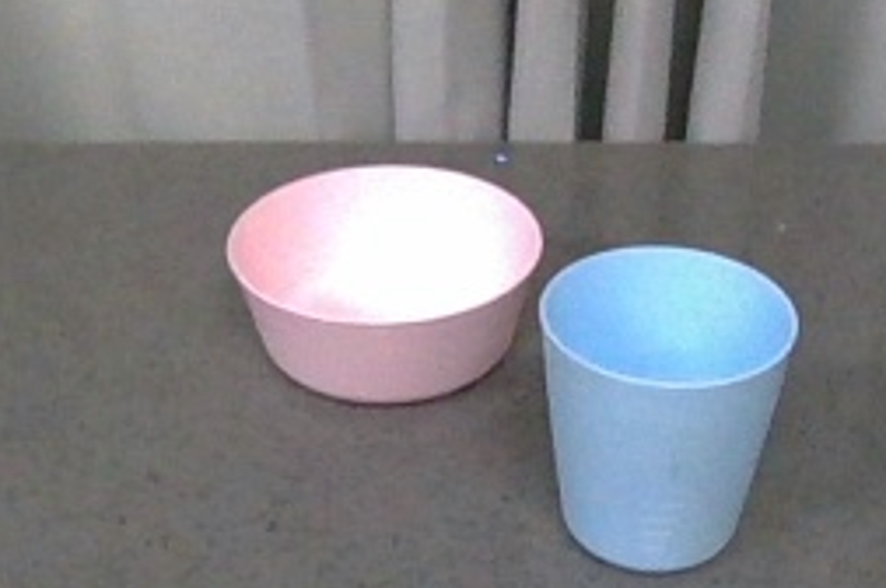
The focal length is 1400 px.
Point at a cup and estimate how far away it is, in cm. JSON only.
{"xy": [663, 337], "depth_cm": 46.0}
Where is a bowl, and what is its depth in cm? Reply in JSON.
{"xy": [383, 274], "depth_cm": 59.2}
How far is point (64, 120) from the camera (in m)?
0.737
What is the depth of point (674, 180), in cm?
68.7
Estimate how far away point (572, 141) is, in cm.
72.4
